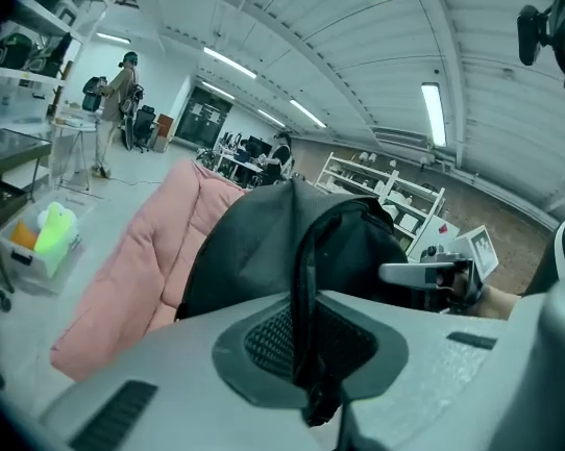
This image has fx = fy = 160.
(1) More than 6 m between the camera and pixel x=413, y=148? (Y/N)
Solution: N
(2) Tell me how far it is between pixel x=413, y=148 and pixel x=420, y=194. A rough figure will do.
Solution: I'd say 98 cm.
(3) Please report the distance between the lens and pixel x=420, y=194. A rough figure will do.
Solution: It's roughly 225 cm from the lens.
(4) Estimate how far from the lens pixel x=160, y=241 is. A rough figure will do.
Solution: About 46 cm.
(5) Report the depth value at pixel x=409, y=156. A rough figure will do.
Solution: Estimated at 262 cm.
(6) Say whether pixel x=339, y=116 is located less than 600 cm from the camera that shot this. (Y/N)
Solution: Y
